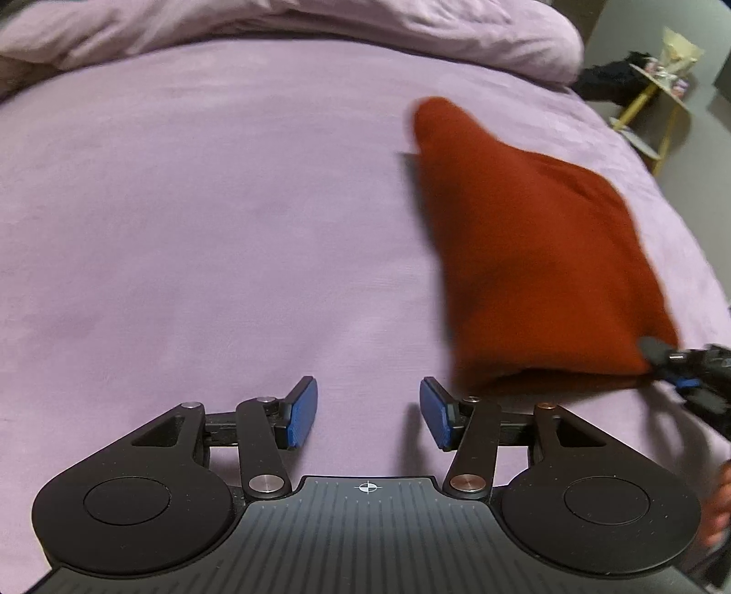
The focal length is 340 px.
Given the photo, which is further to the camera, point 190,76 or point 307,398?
point 190,76

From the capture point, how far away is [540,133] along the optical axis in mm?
413

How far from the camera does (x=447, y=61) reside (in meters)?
0.552

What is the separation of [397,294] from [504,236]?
0.075m

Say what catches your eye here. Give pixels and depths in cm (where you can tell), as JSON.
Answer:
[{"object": "rumpled purple duvet", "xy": [319, 27], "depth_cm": 53.0}, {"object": "dark red knitted garment", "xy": [539, 255], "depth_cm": 18.1}, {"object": "small yellow-legged side table", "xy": [658, 92]}]

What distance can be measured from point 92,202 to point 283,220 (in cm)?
18.6

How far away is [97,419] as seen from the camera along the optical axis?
0.136 meters

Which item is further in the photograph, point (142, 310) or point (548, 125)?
point (548, 125)

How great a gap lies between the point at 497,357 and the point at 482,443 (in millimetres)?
90

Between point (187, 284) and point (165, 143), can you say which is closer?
point (187, 284)

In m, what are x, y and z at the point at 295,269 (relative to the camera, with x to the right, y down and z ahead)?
(-0.044, -0.020, 0.210)

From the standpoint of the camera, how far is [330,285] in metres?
0.206

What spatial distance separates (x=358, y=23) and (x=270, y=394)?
27.77 inches

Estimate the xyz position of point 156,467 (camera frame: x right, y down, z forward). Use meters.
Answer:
(-0.046, 0.036, 0.058)

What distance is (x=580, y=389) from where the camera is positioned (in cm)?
18.8

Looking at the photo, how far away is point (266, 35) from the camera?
1.746ft

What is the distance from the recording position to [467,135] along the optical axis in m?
0.241

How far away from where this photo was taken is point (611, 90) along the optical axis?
145.1 centimetres
